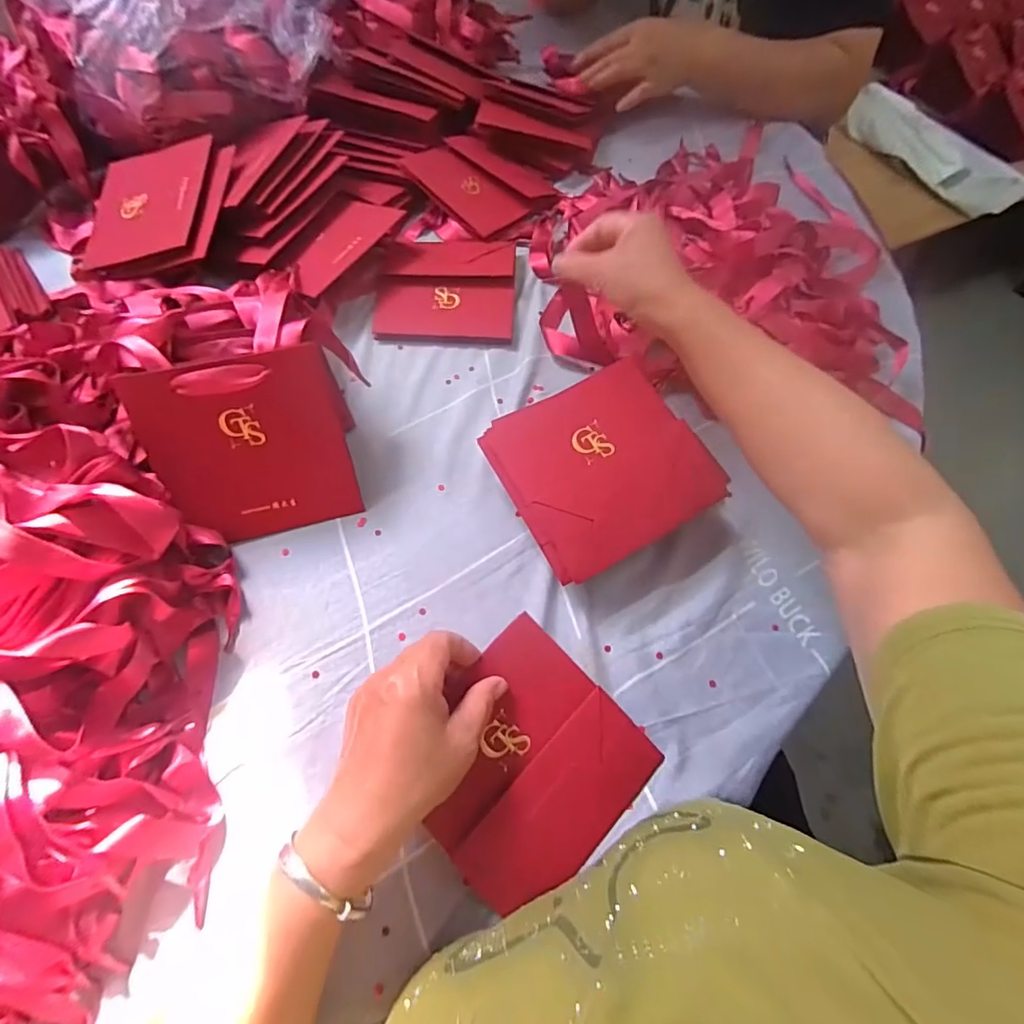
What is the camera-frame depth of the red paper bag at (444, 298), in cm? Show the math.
Edge pixels: (377, 292), (515, 291)
Physical size across the view ≈ 14.2 cm
Size in the image = √((515 - 377)² + (292 - 291)²) = 138 px
Focal length ≈ 520 px
Distance = focal length × physical size / size in the image = 520 × 14.2 / 138 = 53.5 cm
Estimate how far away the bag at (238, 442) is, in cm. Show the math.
Edge pixels: (136, 439), (342, 399)
Physical size across the view ≈ 15.9 cm
Size in the image = √((342 - 136)² + (439 - 399)²) = 210 px
Distance = focal length × physical size / size in the image = 520 × 15.9 / 210 = 39.4 cm
